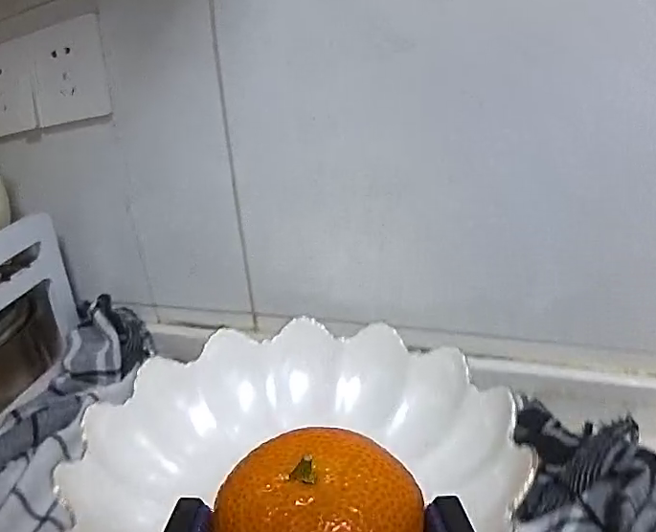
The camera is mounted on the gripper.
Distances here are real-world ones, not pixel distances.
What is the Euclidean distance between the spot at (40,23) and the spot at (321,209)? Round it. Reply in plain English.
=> The spot at (40,23) and the spot at (321,209) are 31 centimeters apart.
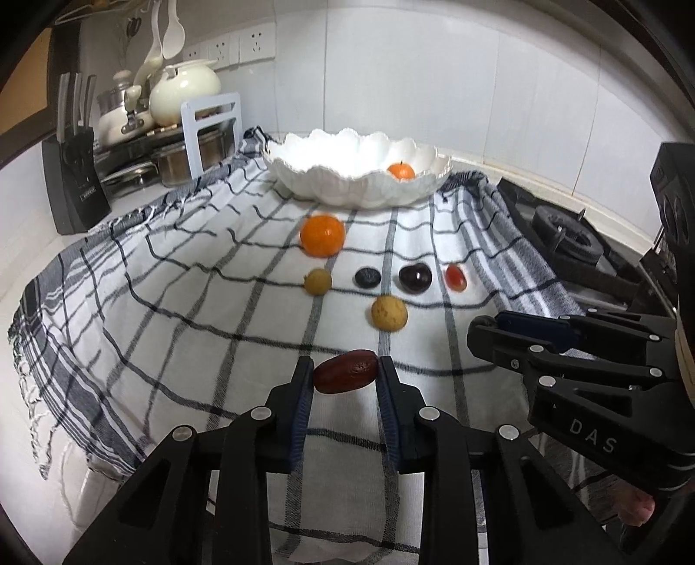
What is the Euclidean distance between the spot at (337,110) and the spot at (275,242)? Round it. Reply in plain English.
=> The spot at (337,110) and the spot at (275,242) are 37 centimeters apart.
